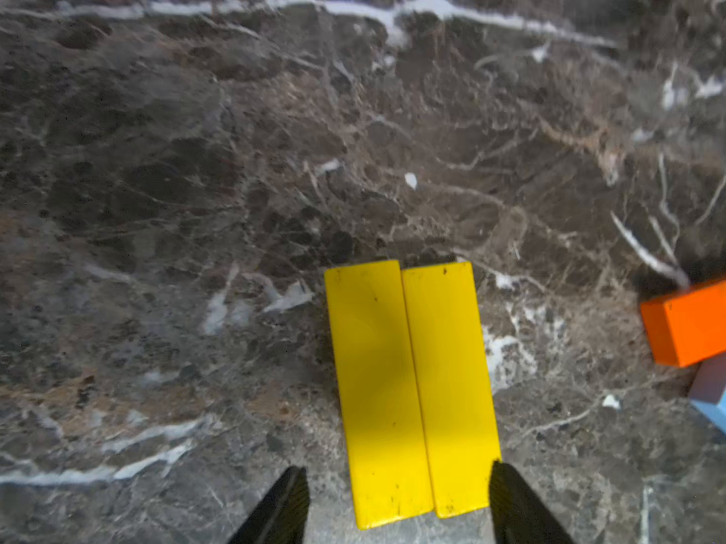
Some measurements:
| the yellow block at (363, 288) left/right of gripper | left |
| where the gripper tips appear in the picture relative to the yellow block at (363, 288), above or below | below |
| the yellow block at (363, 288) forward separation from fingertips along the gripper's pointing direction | 2 in |
